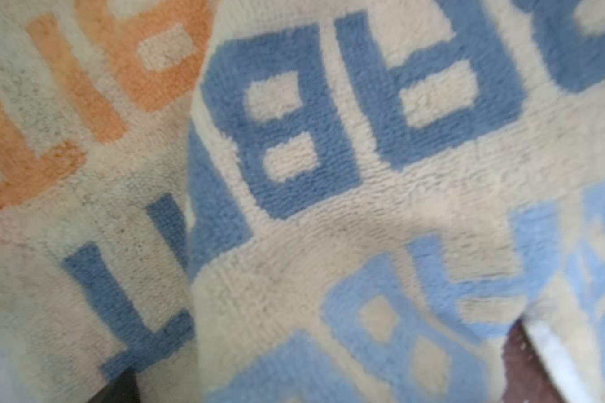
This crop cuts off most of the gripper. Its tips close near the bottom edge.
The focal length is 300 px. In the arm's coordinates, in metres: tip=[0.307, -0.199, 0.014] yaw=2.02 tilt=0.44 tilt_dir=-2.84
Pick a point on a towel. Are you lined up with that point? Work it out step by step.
Towel: pixel (255, 176)
Spot straight below the gripper: (278, 386)
Offset right in the image: about -0.008 m
Offset up in the image: about 0.062 m
Image right, in the arm's axes = (cos(yaw), sin(yaw)) = (cos(2.02), sin(2.02)) = (-0.434, 0.901)
Image up, in the arm's axes = (-sin(yaw), cos(yaw)) = (-0.901, -0.434)
Move = offset right * image right + offset up * image up = -0.008 * (-0.434, 0.901) + 0.062 * (-0.901, -0.434) = (-0.052, -0.034) m
Target = tip + move = (0.307, -0.199) + (-0.052, -0.034) = (0.255, -0.233) m
Distance to move = sqrt((-0.052)^2 + (-0.034)^2) = 0.062 m
Lined up (within 0.02 m)? 0.062 >= 0.02, so no
